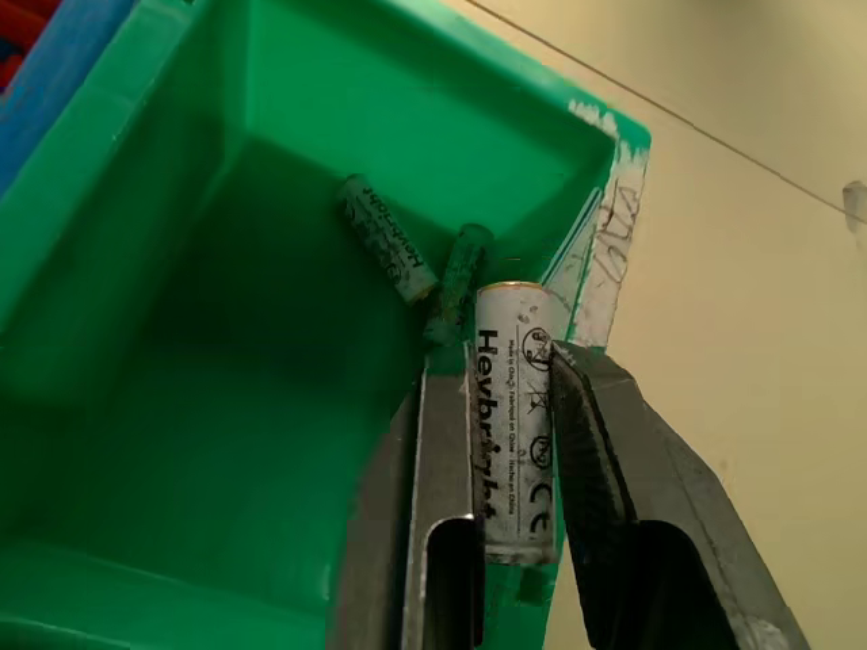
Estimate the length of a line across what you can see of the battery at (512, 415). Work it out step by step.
Physical size ≈ 4.9 cm
Edges: (510, 282), (516, 563)
Size in pixels = sqrt((516 - 510)^2 + (563 - 282)^2) = 281 px
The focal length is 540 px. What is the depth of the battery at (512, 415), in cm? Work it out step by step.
Depth = focal length * physical size / size in pixels = 540 * 4.9 / 281 = 9.4 cm
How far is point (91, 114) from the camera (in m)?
0.097
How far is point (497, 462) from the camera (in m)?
0.089
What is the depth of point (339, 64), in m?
0.144
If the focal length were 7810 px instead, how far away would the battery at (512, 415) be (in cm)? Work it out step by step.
Depth = focal length * physical size / size in pixels = 7810 * 4.9 / 281 = 136.2 cm
